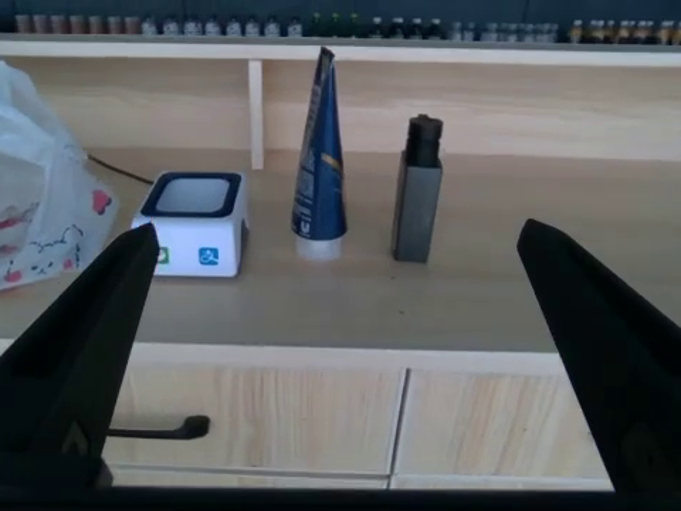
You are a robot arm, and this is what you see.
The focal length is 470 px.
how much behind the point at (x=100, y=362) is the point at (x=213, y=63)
22.9 inches
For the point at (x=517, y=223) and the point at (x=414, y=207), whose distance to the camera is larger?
the point at (x=517, y=223)
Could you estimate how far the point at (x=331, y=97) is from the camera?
14.6 inches
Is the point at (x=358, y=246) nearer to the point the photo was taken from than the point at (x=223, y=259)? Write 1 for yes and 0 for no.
0
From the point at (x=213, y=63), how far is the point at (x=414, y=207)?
16.6 inches
